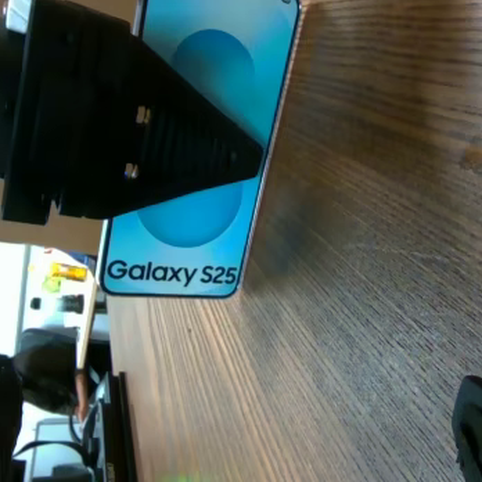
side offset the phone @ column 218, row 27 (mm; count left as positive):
9
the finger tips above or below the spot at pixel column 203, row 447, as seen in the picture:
above
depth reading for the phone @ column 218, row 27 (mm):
181
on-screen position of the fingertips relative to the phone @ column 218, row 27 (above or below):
below
